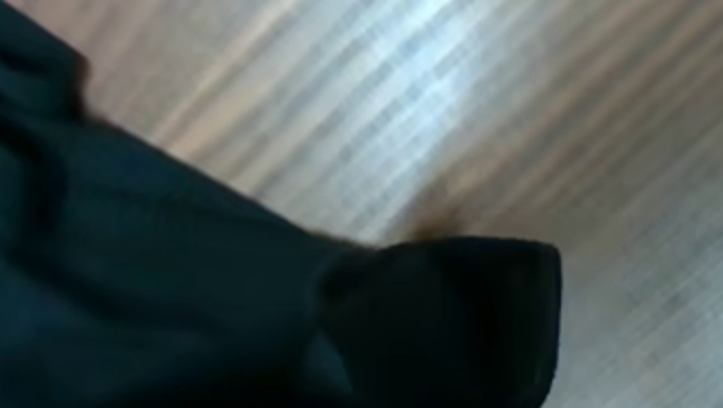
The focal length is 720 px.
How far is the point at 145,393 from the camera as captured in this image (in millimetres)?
235

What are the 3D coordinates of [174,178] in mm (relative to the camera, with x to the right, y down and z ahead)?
(-51, -7, 213)

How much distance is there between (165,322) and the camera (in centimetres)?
22.6

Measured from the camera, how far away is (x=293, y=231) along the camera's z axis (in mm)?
209

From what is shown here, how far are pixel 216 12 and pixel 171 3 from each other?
0.041ft

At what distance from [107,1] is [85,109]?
0.102 ft

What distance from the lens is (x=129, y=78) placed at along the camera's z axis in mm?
209

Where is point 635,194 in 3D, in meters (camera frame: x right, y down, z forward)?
(0.073, -0.003, 0.183)

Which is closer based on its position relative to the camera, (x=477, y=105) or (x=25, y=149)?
(x=477, y=105)

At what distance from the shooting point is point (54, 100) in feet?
0.697

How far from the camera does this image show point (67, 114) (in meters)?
0.216

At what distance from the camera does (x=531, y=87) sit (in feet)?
0.600

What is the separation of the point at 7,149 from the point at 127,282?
49 millimetres

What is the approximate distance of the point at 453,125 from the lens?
19.0cm

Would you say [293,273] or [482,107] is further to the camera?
[293,273]

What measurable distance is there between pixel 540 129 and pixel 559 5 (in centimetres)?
3.2

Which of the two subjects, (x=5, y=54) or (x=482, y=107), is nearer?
(x=482, y=107)

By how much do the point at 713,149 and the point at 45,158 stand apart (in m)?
0.184

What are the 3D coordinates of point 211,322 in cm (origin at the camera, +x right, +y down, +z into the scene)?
(-4.3, 3.5, 22.2)

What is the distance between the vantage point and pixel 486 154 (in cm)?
19.0

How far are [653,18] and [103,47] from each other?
148 millimetres
